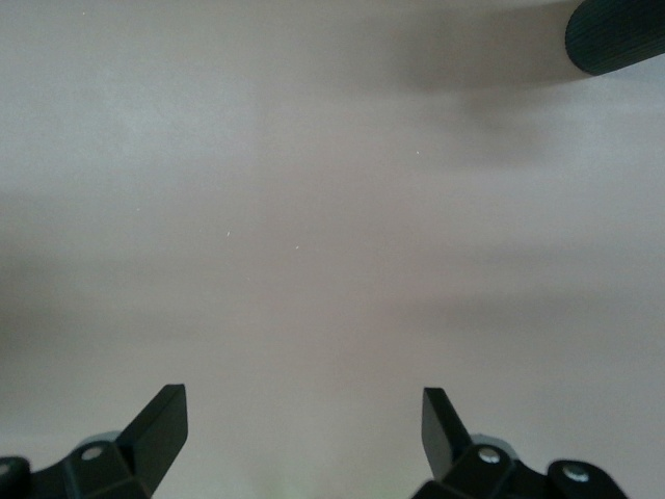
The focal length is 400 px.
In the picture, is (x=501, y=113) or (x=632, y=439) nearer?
(x=501, y=113)

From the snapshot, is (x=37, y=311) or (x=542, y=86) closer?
(x=542, y=86)

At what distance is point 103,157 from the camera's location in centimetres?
54.3

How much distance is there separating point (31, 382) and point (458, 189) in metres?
0.701

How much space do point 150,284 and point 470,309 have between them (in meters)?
0.461

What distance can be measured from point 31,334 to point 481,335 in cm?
66.9

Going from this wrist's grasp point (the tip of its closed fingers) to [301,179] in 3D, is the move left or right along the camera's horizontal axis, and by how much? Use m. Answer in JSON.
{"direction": "left", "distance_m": 0.034}

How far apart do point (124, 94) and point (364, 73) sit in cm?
31.6

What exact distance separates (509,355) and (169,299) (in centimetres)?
50.1

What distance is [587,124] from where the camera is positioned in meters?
0.515

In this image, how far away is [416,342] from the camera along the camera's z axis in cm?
58.4

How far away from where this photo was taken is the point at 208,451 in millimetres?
633

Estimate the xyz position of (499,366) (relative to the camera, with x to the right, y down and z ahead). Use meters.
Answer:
(0.241, 0.169, 0.587)

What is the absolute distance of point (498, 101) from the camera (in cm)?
51.3

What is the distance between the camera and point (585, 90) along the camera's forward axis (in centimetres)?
50.7

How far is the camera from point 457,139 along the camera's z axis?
20.66 inches

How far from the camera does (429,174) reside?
0.535m

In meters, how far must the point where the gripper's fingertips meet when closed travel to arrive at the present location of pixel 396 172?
0.417

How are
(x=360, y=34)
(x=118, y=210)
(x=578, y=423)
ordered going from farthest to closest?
(x=578, y=423), (x=118, y=210), (x=360, y=34)

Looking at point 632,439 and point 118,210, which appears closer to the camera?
point 118,210

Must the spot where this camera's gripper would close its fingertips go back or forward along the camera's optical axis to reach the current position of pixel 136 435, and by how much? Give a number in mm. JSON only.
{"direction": "back", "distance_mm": 47}

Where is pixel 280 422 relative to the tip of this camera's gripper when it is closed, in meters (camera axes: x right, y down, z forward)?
(-0.074, 0.205, 0.454)

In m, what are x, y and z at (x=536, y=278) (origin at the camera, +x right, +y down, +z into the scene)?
(0.281, 0.038, 0.558)

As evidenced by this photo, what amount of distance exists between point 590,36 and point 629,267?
308 mm

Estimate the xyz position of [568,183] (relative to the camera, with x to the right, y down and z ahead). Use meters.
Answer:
(0.311, -0.090, 0.531)

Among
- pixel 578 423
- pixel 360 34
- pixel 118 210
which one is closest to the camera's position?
pixel 360 34

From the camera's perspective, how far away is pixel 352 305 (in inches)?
22.66
